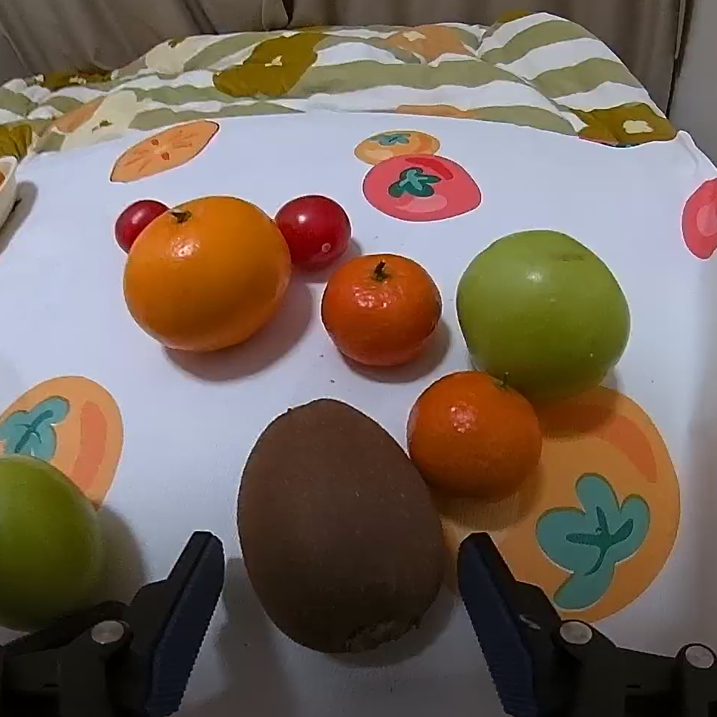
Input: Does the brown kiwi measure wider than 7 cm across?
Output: Nope
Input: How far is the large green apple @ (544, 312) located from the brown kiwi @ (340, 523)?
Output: About 7.4 cm
